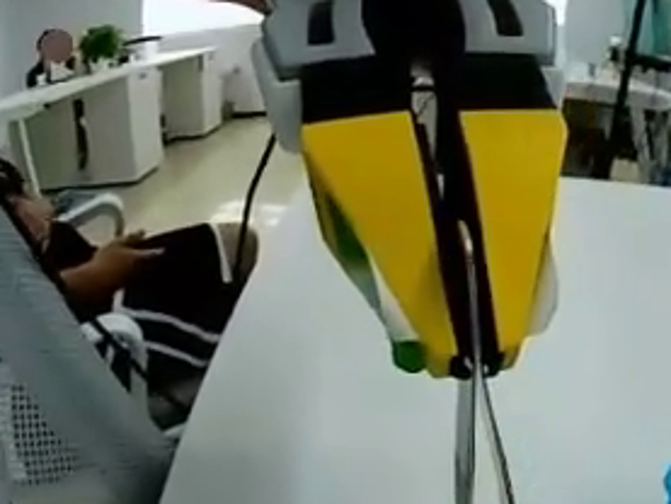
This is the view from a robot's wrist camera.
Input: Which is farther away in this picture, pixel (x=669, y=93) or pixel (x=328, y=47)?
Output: Pixel (x=669, y=93)
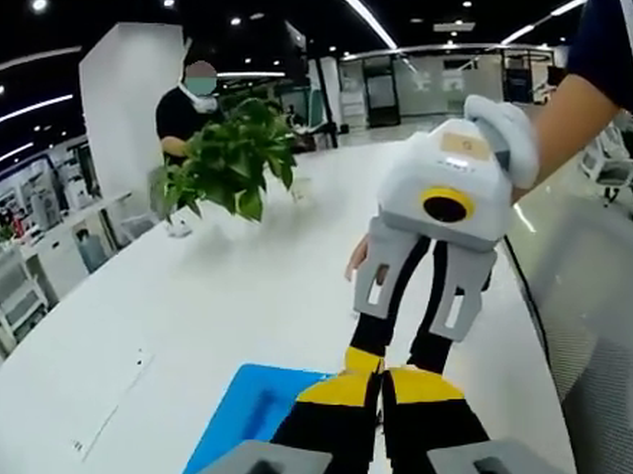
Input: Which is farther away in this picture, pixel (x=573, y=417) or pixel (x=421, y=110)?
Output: Pixel (x=421, y=110)
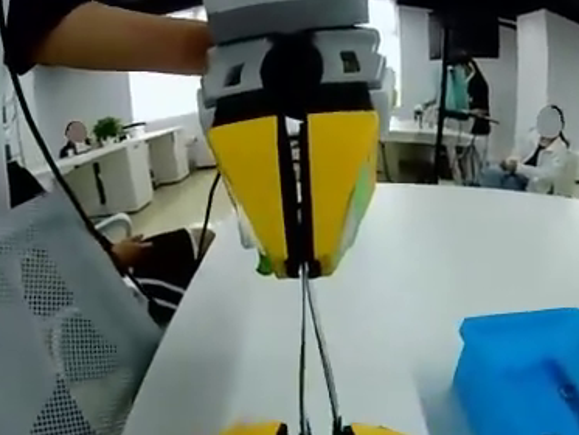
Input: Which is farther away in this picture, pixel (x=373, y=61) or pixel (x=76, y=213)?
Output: Pixel (x=76, y=213)
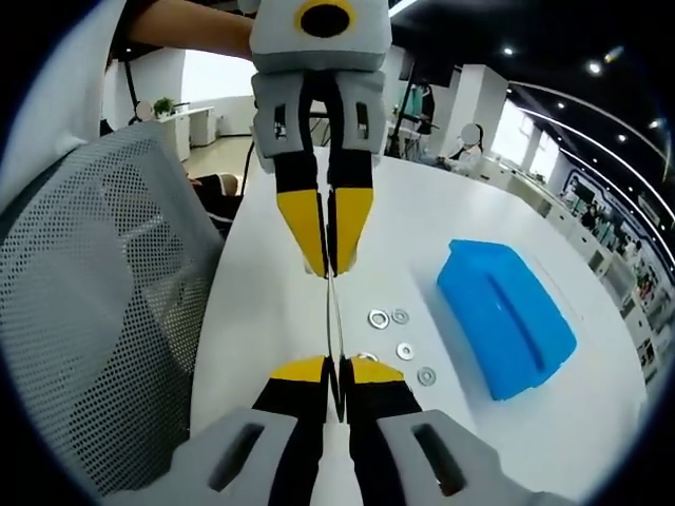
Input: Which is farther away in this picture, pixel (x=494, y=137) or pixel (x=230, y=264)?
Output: Pixel (x=494, y=137)
